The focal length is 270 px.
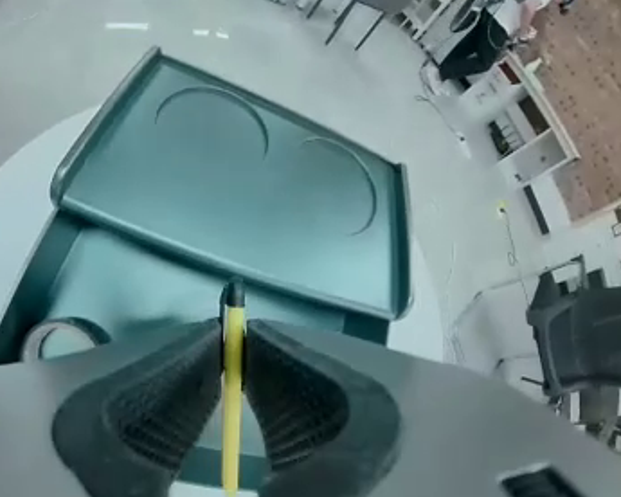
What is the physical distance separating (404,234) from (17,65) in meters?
1.641

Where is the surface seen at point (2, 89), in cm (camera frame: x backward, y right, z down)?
(-54.6, -130.1, -63.4)

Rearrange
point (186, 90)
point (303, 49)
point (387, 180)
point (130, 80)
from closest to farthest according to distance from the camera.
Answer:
point (130, 80) → point (186, 90) → point (387, 180) → point (303, 49)

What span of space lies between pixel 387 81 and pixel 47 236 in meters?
2.587

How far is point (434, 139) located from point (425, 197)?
28.65 inches

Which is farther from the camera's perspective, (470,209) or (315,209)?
(470,209)

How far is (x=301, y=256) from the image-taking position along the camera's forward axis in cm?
18.8

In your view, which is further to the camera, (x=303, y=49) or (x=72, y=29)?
(x=303, y=49)

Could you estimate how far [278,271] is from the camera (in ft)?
0.580

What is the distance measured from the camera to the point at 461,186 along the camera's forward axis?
84.64 inches

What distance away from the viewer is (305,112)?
4.701 ft

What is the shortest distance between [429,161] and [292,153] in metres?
2.078

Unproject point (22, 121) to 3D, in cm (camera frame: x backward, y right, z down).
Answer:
(-60.7, -113.1, -46.0)

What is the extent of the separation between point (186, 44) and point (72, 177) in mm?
1591

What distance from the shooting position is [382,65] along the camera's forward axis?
7.192 ft

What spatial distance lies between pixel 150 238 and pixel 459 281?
6.300 ft

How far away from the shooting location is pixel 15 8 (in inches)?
21.32

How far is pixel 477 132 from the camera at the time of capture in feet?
9.480

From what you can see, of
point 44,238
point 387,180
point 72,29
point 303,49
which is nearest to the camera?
point 44,238

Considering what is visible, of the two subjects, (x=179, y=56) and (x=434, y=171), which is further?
(x=434, y=171)

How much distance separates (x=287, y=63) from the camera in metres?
1.504

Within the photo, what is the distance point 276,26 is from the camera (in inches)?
62.91

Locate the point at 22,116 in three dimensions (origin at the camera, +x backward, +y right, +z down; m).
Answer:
(-0.607, -1.144, -0.488)
